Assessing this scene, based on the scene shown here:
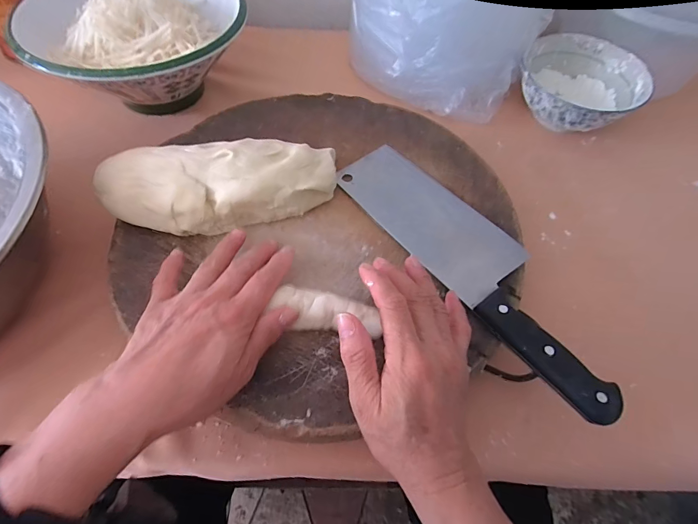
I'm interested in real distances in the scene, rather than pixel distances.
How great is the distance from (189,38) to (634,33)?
1.792 feet

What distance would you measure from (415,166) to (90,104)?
1.348ft

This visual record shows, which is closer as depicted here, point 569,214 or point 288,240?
point 288,240

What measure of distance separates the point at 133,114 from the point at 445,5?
1.273 ft

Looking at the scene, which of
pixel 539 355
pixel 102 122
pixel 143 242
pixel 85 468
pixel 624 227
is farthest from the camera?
pixel 102 122

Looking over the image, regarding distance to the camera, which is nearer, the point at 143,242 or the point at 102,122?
the point at 143,242

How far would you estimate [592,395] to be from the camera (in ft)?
0.85

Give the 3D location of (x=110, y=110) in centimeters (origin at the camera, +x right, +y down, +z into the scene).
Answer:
(-29.9, -19.0, 48.2)

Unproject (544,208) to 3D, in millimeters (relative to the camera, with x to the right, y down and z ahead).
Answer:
(215, -58, 423)

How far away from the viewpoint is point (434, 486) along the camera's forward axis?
0.22 meters

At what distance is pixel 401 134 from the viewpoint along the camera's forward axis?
0.41 m

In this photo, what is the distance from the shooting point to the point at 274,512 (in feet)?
2.80

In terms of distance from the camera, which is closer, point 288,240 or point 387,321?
point 387,321

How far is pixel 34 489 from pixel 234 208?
210 millimetres

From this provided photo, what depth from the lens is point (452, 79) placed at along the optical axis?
464mm

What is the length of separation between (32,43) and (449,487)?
55.0cm

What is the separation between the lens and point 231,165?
1.041 ft

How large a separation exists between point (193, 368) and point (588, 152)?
1.653ft

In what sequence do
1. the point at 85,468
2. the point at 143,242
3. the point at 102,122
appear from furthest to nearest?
the point at 102,122 > the point at 143,242 > the point at 85,468

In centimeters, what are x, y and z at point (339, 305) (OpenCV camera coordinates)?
(-0.7, 3.1, 27.7)

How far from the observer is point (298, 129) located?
41.5 centimetres

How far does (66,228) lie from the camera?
1.261 feet

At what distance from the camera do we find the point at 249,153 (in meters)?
0.32
